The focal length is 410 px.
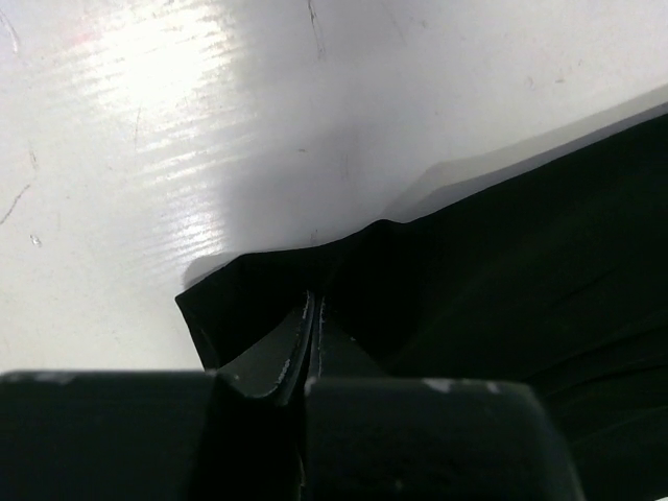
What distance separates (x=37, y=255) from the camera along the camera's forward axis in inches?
5.22

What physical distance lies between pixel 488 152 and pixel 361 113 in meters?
0.04

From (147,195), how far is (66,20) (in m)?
0.05

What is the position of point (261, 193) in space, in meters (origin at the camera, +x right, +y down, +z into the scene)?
(-0.023, -0.019, 0.131)

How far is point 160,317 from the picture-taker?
0.486 ft

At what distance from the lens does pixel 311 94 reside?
4.69 inches

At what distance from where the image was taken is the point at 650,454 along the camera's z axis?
0.601ft

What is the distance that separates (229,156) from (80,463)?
0.11m

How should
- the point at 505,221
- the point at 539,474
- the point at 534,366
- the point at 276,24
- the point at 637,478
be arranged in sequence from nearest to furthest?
the point at 539,474
the point at 276,24
the point at 505,221
the point at 534,366
the point at 637,478

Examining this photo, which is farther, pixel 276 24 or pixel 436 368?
pixel 436 368

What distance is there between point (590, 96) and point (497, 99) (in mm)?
31

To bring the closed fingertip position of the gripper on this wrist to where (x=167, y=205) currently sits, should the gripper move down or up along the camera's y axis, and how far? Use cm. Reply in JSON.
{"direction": "up", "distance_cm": 3.3}

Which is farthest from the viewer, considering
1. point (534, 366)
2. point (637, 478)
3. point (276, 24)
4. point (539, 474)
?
point (637, 478)

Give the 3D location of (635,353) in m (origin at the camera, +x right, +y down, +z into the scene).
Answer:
(0.121, 0.040, 0.161)

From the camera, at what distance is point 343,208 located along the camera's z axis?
136 millimetres

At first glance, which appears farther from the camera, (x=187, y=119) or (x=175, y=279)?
(x=175, y=279)

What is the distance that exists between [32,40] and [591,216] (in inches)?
6.94

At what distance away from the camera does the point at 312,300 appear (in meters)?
0.14

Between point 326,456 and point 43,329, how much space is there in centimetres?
15.6

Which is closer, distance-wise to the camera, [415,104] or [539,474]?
[539,474]

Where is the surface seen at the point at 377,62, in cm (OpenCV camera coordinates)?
(1.3, -5.5, 11.7)

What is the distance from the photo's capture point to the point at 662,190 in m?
0.14

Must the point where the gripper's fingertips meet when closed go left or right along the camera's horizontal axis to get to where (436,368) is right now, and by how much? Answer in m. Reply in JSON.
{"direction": "right", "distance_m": 0.047}

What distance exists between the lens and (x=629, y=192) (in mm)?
137

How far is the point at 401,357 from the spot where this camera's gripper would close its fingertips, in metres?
0.04

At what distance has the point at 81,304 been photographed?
0.14 metres

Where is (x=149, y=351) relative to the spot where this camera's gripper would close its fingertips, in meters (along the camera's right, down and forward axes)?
(-0.063, 0.020, 0.005)
